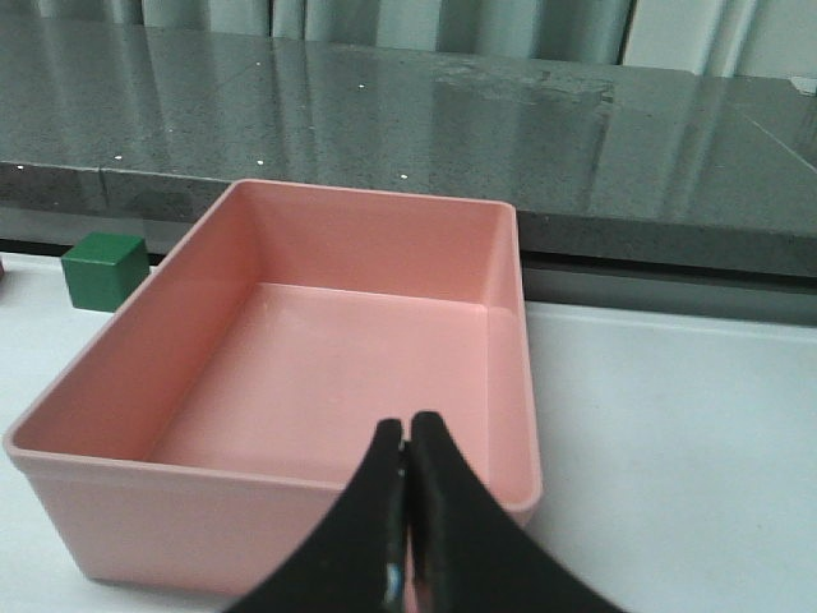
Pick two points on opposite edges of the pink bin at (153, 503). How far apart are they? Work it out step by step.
Physical span ≈ 25.0 cm
Edges: (28, 409), (529, 358)
Apparent span = √((529 - 28)² + (409 - 358)²) = 504 px
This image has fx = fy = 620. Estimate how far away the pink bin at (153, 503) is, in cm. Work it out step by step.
Depth = focal length × physical span / apparent span = 620 × 25.0 / 504 = 30.8 cm
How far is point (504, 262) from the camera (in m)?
0.498
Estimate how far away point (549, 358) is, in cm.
50.7
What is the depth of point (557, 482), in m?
0.400
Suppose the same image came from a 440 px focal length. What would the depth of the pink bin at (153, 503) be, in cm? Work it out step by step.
Depth = focal length × physical span / apparent span = 440 × 25.0 / 504 = 21.8 cm
